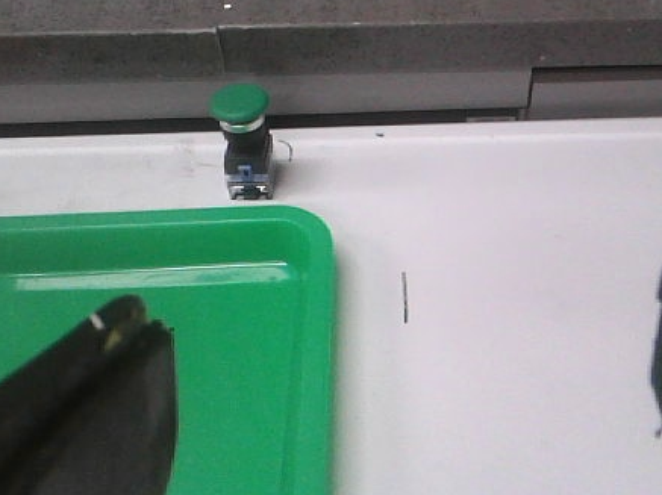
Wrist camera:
> Moving forward 60 cm along where it's aimed, does the hand stay short of the green button seen at (237, 103)? (yes/no)
No
> Is the gripper to the left of the green button seen at (237, 103) in the image? (yes/no)
No
